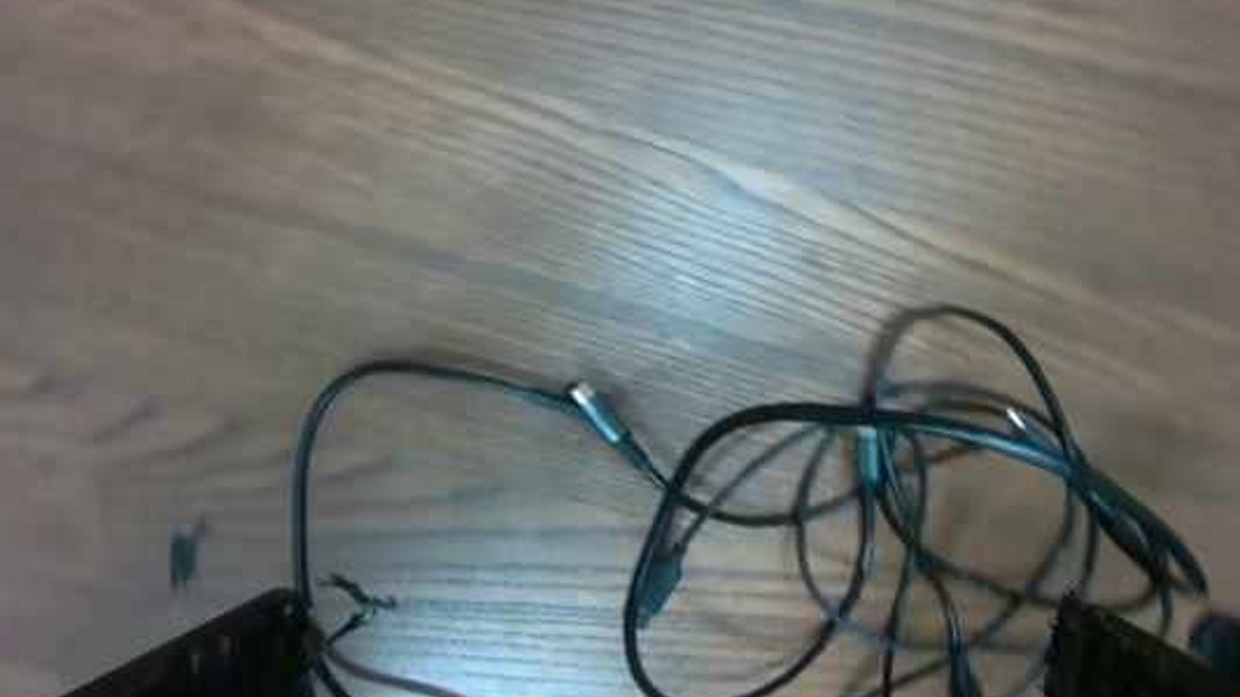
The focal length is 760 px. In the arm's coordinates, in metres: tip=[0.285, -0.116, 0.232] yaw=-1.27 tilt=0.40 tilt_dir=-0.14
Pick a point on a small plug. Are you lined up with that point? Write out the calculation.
Small plug: at (660, 579)
Where the gripper would land: (590, 393)
Offset right in the picture ≈ 0.031 m
Offset up in the picture ≈ -0.086 m
Picture right, in the arm's axes = (cos(yaw), sin(yaw)) = (cos(-1.27), sin(-1.27)) = (0.296, -0.955)
Picture up, in the arm's axes = (-sin(yaw), cos(yaw)) = (0.955, 0.296)
Move = offset right × picture right + offset up × picture up = 0.031 × (0.296, -0.955) + (-0.086) × (0.955, 0.296) = (-0.073, -0.055) m
Goal = tip + move = (0.285, -0.116) + (-0.073, -0.055) = (0.212, -0.171) m
Length of the move = √((-0.073)² + (-0.055)²) = 0.091 m
Lined up (within 0.02 m)? 0.091 ≥ 0.02, so no
